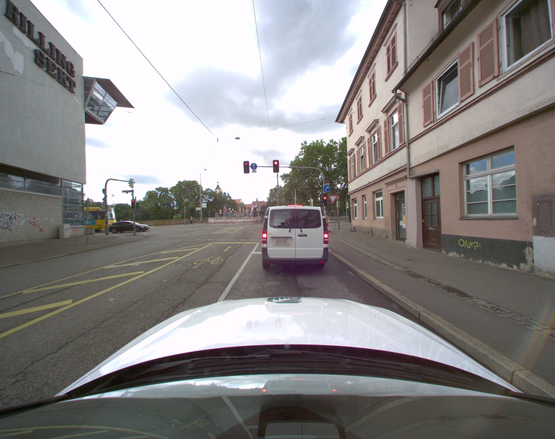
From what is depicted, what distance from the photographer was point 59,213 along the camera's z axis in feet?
54.6

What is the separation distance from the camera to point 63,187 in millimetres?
17079

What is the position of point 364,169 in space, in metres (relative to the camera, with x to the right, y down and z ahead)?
(6.03, -3.49, 15.08)

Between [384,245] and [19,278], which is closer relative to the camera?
[19,278]

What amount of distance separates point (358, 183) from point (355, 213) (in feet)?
10.9

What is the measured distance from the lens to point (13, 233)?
43.0 ft

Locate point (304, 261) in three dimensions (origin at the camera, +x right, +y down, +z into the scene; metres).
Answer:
(0.62, 1.12, 5.53)

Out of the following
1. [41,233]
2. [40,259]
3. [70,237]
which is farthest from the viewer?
[70,237]

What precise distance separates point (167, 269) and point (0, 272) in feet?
18.2

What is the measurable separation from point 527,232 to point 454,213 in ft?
7.00

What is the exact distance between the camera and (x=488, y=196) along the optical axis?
604cm

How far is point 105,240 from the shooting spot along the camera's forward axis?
1502 centimetres

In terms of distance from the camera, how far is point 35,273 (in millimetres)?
6201

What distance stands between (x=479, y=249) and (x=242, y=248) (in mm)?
8805

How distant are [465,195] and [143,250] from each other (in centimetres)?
1306

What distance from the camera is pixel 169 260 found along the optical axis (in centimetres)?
754

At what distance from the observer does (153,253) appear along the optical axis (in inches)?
359

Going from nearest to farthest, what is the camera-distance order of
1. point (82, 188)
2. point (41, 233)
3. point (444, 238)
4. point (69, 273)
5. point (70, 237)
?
1. point (69, 273)
2. point (444, 238)
3. point (41, 233)
4. point (70, 237)
5. point (82, 188)

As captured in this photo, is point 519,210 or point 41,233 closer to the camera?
point 519,210

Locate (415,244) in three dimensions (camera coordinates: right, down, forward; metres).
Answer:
(5.83, 1.12, 9.04)

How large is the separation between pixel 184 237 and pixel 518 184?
1709 centimetres

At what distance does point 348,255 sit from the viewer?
24.7ft

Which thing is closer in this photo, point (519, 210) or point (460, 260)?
point (519, 210)
